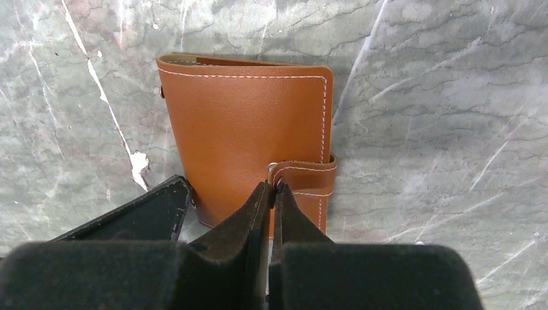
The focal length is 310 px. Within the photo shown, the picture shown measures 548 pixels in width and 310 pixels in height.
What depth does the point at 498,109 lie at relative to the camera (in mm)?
127

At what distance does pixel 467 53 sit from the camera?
4.62 inches

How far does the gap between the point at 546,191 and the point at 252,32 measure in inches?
6.17

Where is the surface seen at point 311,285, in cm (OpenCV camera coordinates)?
(0.4, 1.3, 3.0)

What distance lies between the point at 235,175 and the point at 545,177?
0.489 feet

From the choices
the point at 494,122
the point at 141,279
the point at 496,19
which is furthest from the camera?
the point at 494,122

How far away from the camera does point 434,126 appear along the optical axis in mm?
138

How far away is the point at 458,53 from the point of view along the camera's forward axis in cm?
11.8

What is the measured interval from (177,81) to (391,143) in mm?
104

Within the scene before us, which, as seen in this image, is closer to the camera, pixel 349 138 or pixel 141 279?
pixel 141 279

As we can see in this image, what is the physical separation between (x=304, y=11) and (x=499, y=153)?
0.11 metres

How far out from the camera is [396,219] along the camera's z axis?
0.17m

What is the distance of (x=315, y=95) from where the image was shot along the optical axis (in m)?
0.13

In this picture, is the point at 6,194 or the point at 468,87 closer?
the point at 468,87

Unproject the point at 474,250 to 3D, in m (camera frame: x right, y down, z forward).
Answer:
(0.116, 0.056, 0.176)

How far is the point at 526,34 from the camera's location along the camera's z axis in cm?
10.9

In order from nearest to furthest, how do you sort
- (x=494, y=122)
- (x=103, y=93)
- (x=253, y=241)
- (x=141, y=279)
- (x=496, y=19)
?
(x=141, y=279)
(x=253, y=241)
(x=496, y=19)
(x=494, y=122)
(x=103, y=93)

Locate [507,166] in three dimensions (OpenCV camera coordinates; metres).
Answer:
(0.109, 0.005, 0.141)

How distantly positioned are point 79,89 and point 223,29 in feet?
0.30

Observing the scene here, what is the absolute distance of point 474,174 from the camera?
0.483 ft

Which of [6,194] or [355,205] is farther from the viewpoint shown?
[6,194]

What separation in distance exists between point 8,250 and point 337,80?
1.142 ft

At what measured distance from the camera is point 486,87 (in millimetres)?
123
